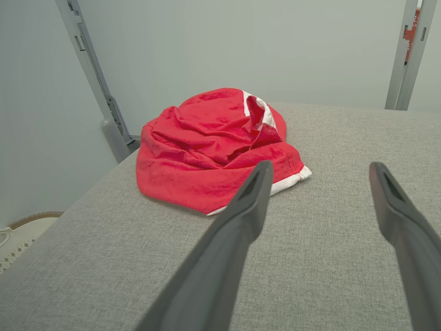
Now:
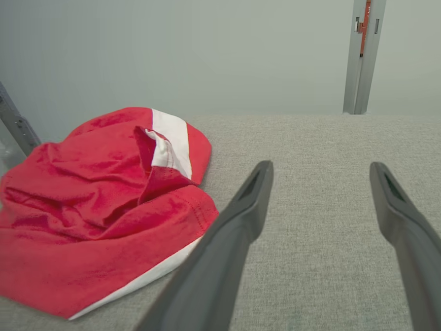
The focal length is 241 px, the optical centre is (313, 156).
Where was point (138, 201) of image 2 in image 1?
[250, 147]
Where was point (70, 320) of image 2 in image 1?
[207, 215]
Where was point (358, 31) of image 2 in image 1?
[405, 38]
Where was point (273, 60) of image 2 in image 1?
[325, 61]
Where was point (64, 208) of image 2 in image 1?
[192, 150]
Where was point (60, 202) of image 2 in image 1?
[189, 145]
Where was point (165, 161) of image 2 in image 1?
[269, 121]
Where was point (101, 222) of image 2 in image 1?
[225, 158]
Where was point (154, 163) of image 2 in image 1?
[264, 121]
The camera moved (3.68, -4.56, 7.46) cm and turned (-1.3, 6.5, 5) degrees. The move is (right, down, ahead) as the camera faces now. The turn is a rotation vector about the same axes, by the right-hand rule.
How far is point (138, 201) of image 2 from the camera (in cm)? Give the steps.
In image 1: (250, 147)
Lens distortion: small
With the camera's turn undone = (250, 147) rotated by (1.3, -6.5, -5) degrees = (219, 148)
Parallax in x = 219 - 138 = 81 px
Pixels from centre = 219 - 313 = -94 px
Depth = (focal length × move right - pixels from centre × move ahead) / parallax = (241 × 3.68 - (-94) × 7.46) / 81 = (886.88 - (-701.24)) / 81 = 1588.12 / 81 = 19.6 cm
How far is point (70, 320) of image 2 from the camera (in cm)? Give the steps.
In image 1: (207, 215)
Lens distortion: too large to triangulate
Depth ≈ 15.0 cm
